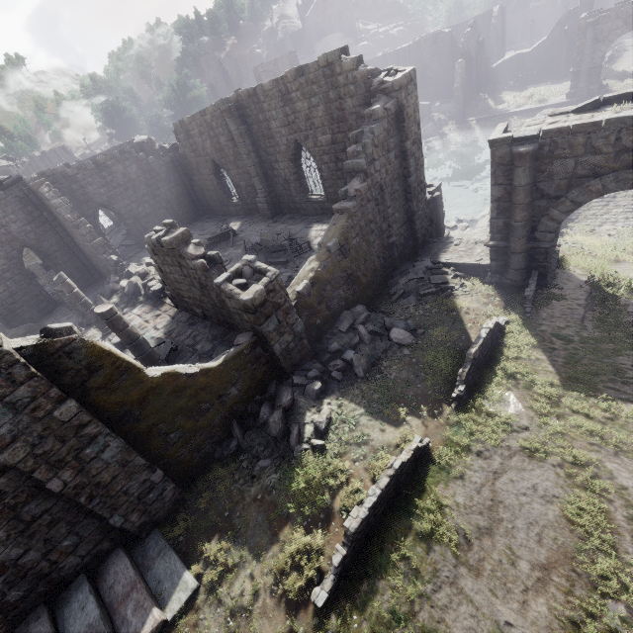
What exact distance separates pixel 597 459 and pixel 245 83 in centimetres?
9384

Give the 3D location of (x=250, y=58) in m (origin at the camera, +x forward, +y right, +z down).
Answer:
(73.31, -15.24, -59.68)

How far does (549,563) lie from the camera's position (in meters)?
5.56

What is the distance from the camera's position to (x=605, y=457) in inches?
262

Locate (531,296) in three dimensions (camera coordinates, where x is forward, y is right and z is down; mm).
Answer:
(10859, 7381, -696)

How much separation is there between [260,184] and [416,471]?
59.8ft

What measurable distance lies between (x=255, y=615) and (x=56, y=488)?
4658 mm

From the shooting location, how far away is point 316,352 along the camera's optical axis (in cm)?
1164

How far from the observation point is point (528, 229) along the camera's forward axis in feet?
37.0

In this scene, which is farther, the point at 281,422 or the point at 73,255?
the point at 73,255

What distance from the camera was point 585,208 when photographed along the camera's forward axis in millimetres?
17922

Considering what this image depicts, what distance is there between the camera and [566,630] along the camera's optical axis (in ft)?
16.1

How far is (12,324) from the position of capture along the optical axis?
2016 centimetres

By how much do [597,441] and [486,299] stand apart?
6.61 meters

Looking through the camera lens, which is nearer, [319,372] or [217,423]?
[217,423]

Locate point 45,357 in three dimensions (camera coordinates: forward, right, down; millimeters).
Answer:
(5996, -5144, 778)

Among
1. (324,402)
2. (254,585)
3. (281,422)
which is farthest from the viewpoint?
(324,402)

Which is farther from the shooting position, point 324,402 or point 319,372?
point 319,372

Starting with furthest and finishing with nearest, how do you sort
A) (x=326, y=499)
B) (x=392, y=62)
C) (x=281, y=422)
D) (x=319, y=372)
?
(x=392, y=62)
(x=319, y=372)
(x=281, y=422)
(x=326, y=499)

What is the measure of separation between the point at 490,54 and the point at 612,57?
1354 centimetres

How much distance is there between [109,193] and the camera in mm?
22469

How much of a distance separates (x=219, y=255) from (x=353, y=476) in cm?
747

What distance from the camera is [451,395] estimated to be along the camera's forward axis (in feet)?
29.2
